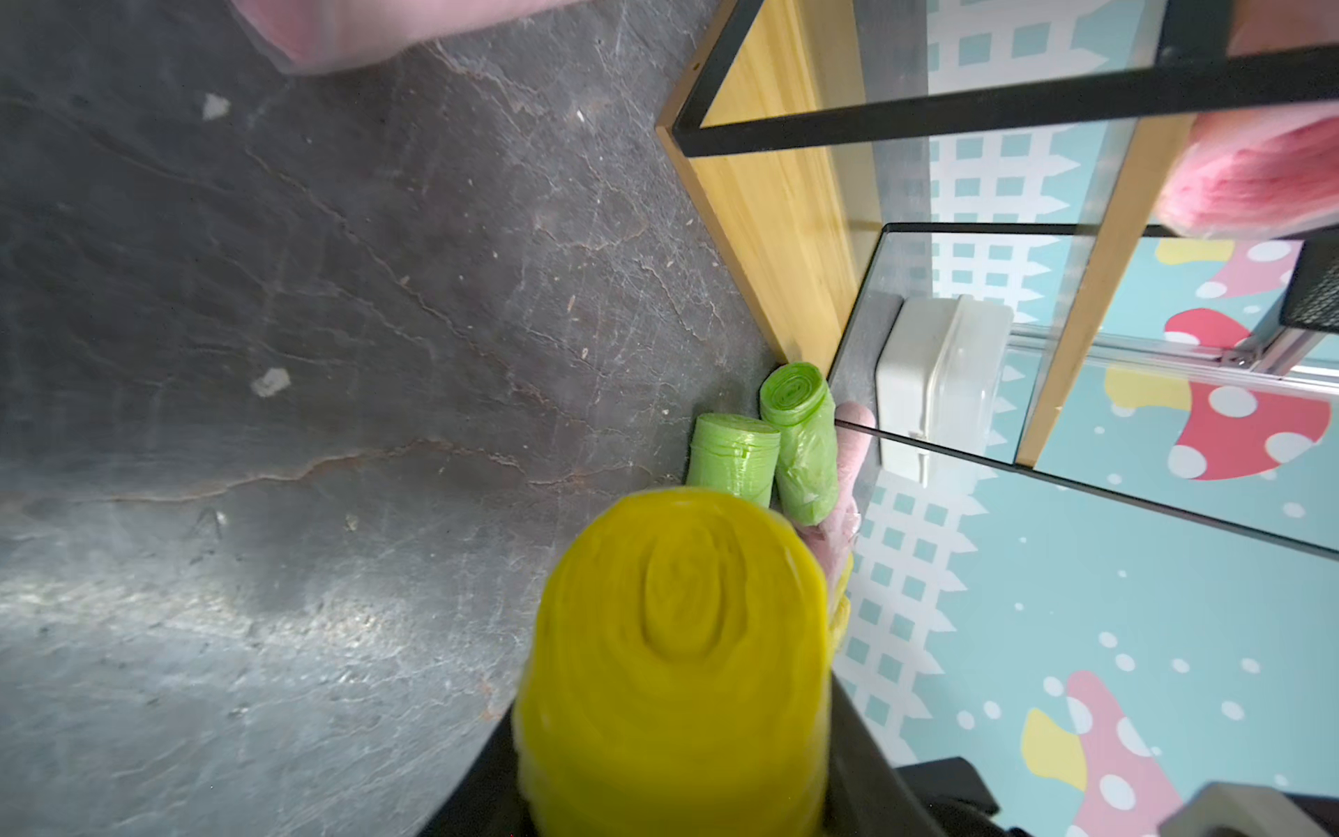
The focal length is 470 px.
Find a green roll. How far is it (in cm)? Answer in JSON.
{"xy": [797, 399], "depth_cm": 33.9}
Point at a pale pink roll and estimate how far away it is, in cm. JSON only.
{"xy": [323, 36], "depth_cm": 9.3}
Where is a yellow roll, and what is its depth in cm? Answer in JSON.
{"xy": [671, 702], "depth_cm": 6.4}
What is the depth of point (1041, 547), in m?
0.691
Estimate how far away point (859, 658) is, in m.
0.728
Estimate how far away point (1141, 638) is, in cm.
60.5
